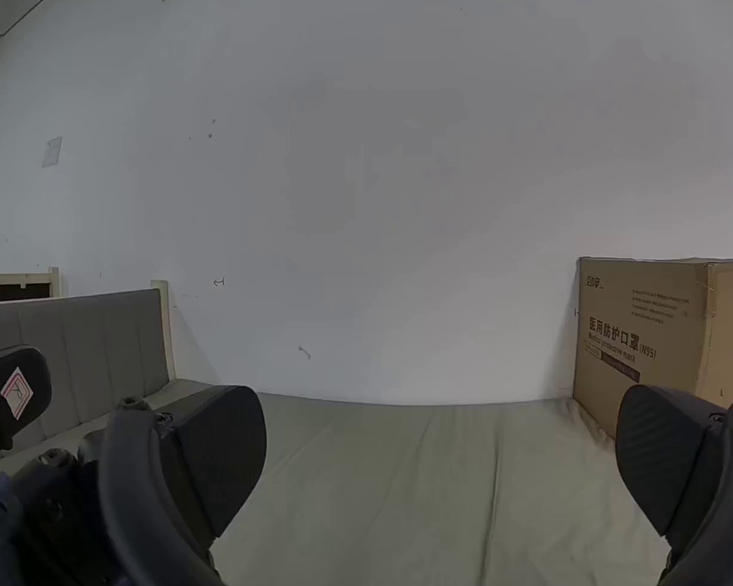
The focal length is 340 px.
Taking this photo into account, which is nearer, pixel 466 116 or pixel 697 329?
pixel 697 329

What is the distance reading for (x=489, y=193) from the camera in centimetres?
100.6

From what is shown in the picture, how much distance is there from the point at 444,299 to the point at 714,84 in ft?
5.106

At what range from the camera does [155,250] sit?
123.6cm

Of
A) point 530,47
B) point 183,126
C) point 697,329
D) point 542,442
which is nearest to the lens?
point 697,329

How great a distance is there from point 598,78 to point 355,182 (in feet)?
3.232

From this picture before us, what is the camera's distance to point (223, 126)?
113.3 cm

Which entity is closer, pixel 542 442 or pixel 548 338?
pixel 542 442

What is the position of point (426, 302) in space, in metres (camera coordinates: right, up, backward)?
(0.191, -0.031, -1.082)

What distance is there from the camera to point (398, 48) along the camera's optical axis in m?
0.992

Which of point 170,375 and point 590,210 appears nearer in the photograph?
point 590,210

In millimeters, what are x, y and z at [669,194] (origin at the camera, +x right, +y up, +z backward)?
(1105, 328, -868)

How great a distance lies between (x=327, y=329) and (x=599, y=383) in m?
0.872

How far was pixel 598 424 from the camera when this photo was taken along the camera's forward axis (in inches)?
31.41

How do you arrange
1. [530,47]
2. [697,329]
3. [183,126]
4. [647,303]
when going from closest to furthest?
[697,329]
[647,303]
[530,47]
[183,126]

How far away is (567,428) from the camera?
819 mm

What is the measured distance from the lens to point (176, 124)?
3.834 feet

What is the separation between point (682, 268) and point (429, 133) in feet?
2.783

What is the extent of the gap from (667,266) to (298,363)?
3.646 feet

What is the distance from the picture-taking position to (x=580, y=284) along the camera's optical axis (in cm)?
98.5

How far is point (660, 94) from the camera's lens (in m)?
0.805

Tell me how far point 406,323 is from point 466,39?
102.6 centimetres

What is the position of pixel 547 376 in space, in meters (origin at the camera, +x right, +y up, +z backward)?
(0.598, -0.307, -1.041)
